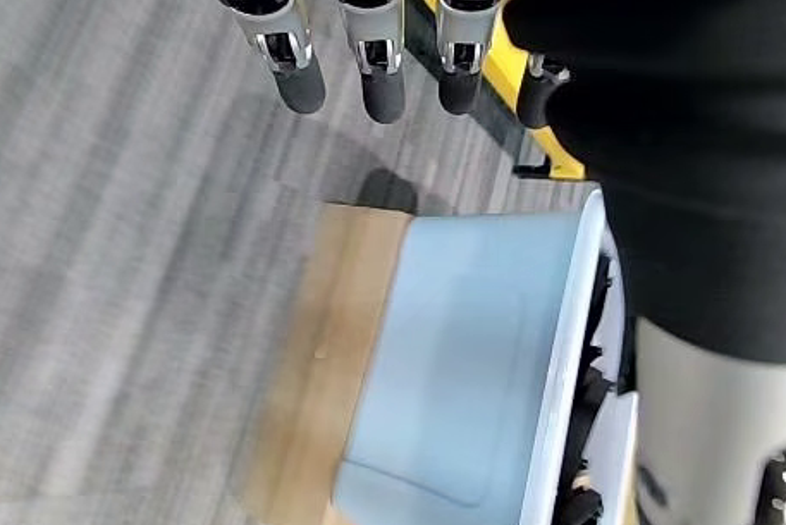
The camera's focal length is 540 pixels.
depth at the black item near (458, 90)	7.2 inches.
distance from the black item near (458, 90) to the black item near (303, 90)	2.1 inches.
